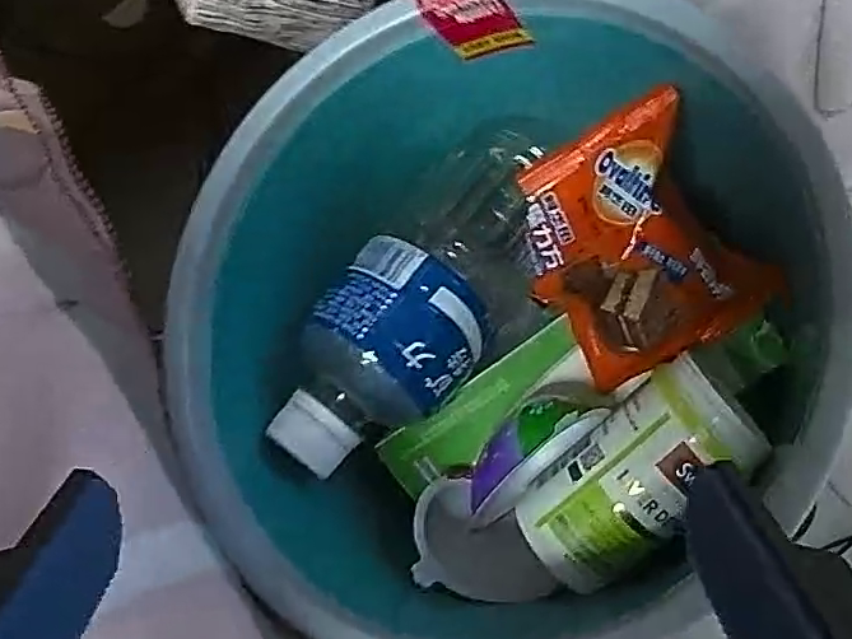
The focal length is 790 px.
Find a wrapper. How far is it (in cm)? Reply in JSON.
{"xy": [638, 242], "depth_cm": 24.8}
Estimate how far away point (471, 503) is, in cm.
28.7
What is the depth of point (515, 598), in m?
0.271
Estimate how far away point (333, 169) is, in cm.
31.6
